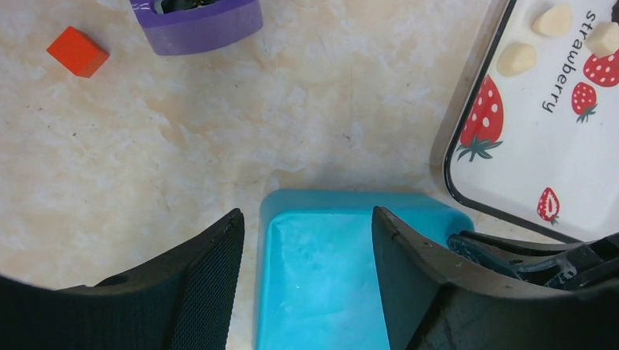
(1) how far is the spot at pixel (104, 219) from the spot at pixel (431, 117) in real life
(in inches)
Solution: 12.4 inches
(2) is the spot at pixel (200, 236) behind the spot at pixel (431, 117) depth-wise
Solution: no
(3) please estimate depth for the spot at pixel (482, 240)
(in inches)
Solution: 10.5 inches
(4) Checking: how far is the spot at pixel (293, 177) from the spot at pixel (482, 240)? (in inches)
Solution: 6.6 inches
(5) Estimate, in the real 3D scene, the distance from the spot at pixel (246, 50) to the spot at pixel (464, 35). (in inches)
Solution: 8.3 inches
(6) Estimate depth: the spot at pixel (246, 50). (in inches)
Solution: 11.5 inches
